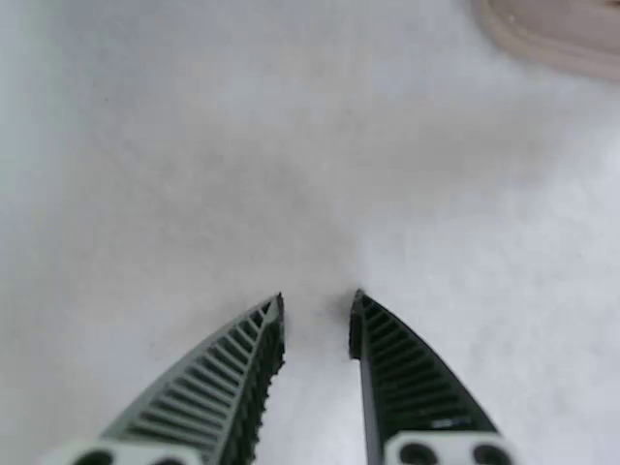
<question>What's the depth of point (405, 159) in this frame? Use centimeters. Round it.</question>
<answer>12 centimeters</answer>
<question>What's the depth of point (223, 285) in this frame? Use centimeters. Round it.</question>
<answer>13 centimeters</answer>
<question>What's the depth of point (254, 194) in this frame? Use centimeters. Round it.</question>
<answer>13 centimeters</answer>
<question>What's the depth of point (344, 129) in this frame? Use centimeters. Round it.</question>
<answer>12 centimeters</answer>
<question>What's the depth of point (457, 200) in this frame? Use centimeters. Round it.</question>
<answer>12 centimeters</answer>
